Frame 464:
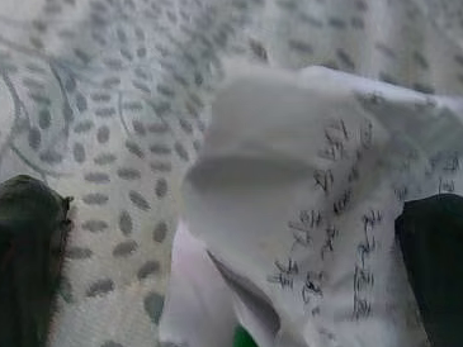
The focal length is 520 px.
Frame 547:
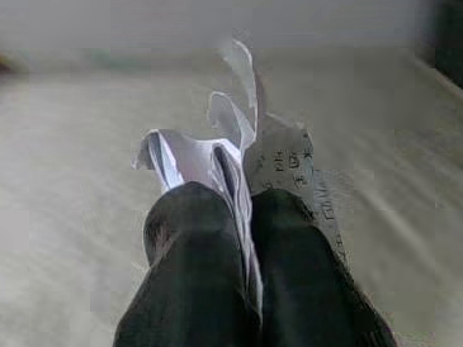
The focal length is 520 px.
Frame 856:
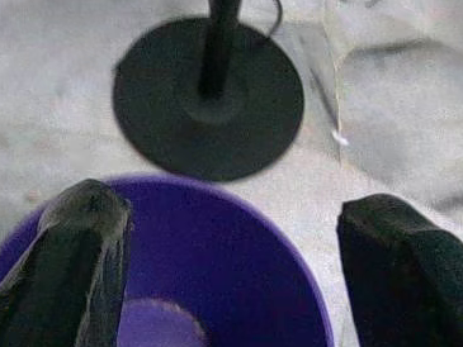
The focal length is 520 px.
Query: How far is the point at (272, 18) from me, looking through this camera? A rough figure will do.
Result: 869mm
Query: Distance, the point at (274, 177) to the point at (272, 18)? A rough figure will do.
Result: 285mm
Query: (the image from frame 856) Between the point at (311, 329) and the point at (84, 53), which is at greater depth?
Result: the point at (84, 53)
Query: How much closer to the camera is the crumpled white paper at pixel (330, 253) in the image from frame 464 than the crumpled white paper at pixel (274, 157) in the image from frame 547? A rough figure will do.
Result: 24mm
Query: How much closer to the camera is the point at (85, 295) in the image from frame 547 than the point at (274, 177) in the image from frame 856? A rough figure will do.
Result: 145mm
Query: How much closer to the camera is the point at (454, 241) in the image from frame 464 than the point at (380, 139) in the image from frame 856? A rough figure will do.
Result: 729mm
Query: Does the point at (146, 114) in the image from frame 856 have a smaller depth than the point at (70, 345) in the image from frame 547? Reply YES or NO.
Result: NO
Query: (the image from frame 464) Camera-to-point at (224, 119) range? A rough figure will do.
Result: 88mm
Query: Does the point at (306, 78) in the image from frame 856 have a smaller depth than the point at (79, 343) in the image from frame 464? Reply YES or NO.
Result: NO
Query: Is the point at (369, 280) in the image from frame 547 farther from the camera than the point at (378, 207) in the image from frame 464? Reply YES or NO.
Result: YES
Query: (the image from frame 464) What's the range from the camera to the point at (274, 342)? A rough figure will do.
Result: 73mm
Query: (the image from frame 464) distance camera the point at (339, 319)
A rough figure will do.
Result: 85mm
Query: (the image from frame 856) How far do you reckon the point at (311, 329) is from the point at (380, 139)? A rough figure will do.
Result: 466mm
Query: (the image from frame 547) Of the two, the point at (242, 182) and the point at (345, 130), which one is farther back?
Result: the point at (345, 130)
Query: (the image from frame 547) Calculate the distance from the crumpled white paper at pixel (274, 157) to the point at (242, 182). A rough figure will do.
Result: 28mm
